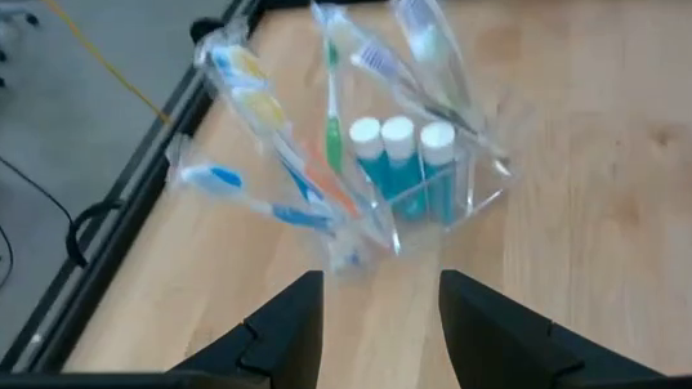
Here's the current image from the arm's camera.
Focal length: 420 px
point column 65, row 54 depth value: 2542 millimetres
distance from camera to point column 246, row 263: 370 millimetres
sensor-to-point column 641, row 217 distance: 310 millimetres
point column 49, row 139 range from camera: 2061 millimetres
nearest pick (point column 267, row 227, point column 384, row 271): point column 384, row 271
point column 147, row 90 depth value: 2094 millimetres
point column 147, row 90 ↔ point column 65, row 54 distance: 913 millimetres
